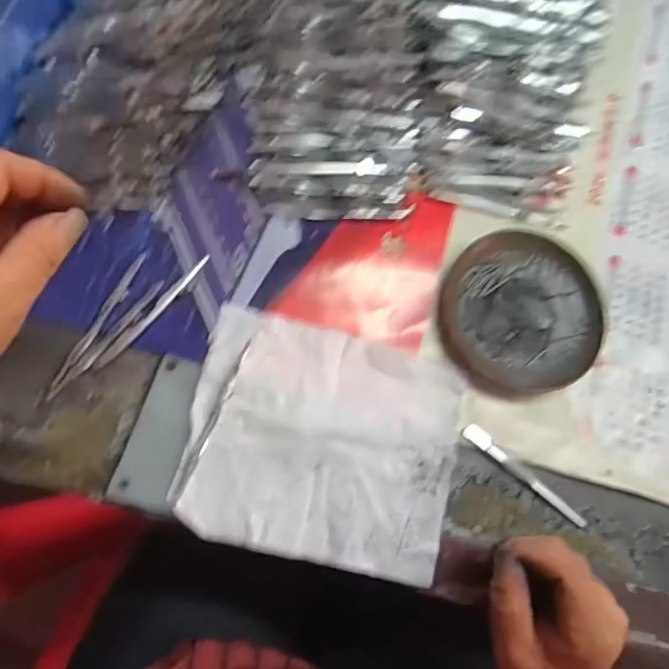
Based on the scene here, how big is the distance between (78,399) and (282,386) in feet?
0.431

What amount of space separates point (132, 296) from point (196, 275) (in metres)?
0.045

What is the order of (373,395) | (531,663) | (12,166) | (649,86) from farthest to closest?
(649,86), (373,395), (531,663), (12,166)

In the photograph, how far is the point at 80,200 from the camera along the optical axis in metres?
0.260

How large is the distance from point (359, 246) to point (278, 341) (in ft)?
0.312

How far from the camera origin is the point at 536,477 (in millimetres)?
359

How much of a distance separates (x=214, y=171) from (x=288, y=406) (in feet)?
0.589

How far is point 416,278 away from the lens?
392 millimetres

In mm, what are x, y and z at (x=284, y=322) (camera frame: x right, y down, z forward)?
(-34, -7, 370)

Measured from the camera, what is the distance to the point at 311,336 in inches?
14.52

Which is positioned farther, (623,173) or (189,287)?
(623,173)

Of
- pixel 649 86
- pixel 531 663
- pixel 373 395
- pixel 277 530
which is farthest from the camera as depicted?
pixel 649 86

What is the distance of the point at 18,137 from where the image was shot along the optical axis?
0.372m

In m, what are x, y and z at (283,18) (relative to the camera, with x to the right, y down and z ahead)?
(-0.038, -0.232, 0.410)

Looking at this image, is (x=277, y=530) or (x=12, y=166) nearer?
(x=12, y=166)

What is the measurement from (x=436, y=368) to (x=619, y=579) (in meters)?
0.187

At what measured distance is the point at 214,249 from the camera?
38.0 cm

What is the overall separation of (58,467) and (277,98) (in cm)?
29.5

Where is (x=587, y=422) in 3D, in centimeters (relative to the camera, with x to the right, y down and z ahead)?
(18.0, 6.4, 37.5)

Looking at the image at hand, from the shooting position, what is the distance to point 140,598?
0.515 meters

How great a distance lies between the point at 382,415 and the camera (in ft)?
1.163

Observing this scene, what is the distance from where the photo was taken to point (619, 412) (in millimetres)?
380

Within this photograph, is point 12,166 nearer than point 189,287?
Yes
